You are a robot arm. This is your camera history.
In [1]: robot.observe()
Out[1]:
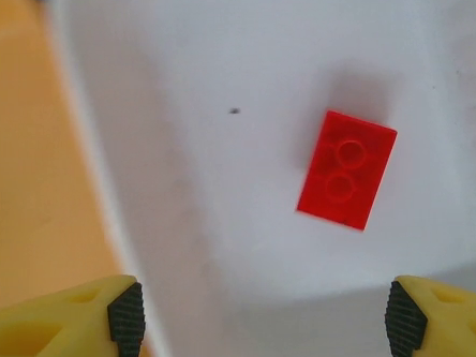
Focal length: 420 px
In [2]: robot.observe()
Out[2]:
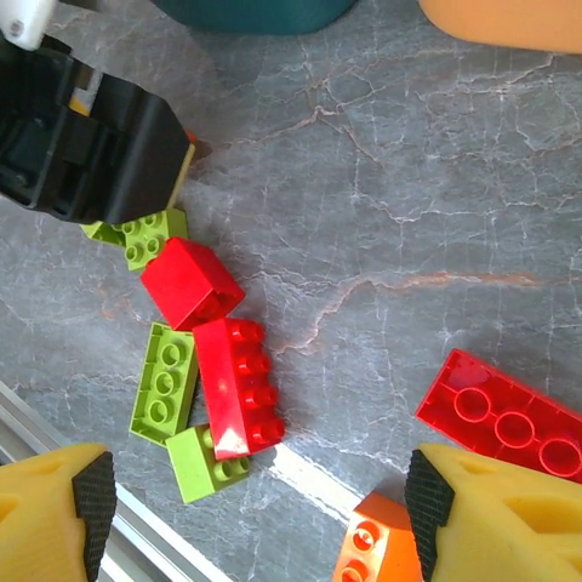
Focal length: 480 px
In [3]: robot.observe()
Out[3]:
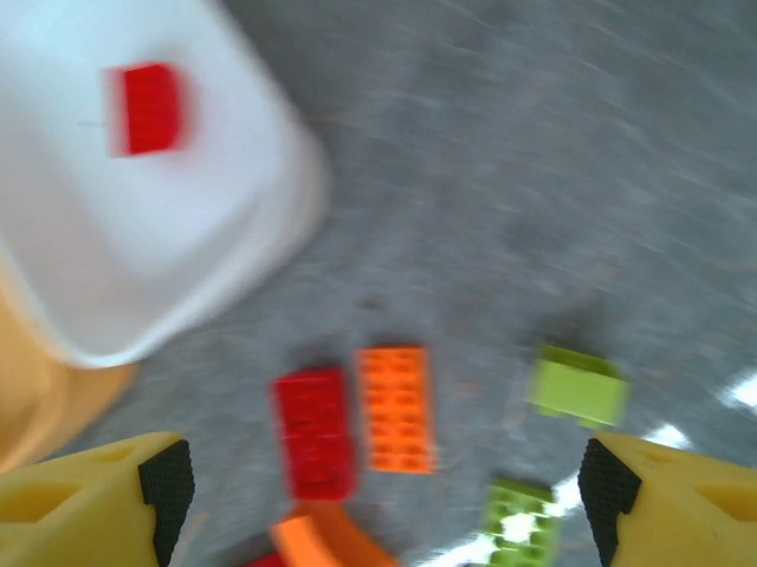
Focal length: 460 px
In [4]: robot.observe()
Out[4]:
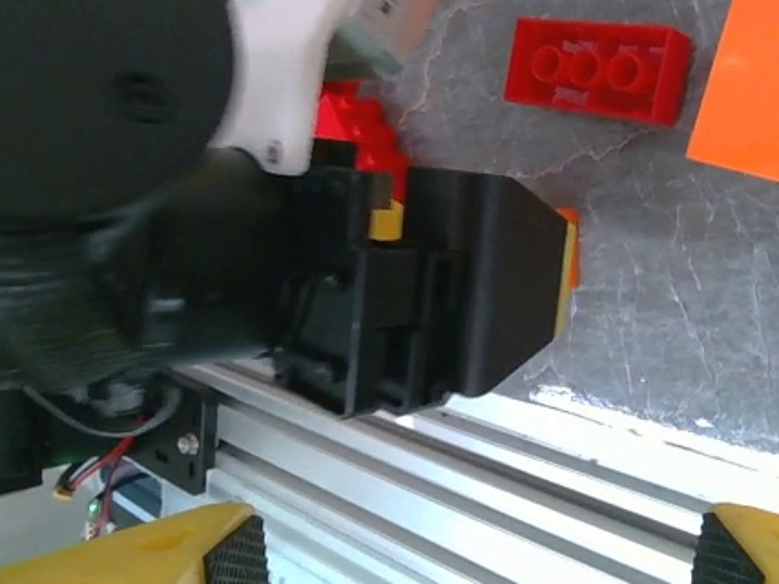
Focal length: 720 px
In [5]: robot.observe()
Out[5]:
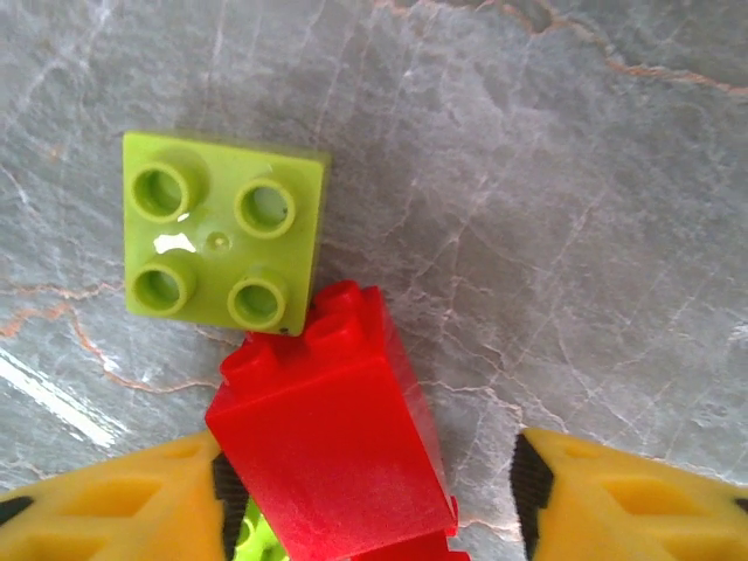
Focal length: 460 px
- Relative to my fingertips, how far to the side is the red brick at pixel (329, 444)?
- I'd say 9 mm left.
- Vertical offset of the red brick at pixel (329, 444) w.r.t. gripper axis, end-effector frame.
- You need 14 mm up.
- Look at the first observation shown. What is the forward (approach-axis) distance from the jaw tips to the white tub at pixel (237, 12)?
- 139 mm in the pointing direction.
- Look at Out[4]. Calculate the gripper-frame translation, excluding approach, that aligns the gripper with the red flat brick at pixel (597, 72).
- It needs 44 mm right and 22 mm up.
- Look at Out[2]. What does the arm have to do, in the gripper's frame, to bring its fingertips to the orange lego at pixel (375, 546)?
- Move 44 mm right, 96 mm down and 50 mm forward.
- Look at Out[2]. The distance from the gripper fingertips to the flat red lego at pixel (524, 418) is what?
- It measures 123 mm.
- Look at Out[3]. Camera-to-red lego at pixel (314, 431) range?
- The camera is 234 mm from the red lego at pixel (314, 431).
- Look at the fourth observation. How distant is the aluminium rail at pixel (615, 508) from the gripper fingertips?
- Around 208 mm to the aluminium rail at pixel (615, 508).
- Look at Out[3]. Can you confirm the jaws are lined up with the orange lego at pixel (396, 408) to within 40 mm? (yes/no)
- no
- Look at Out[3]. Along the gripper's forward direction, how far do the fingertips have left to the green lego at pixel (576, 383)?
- Approximately 78 mm.
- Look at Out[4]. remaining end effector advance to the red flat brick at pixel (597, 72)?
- Approx. 198 mm.
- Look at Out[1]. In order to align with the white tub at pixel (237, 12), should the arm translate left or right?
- Pretty sure it's left.
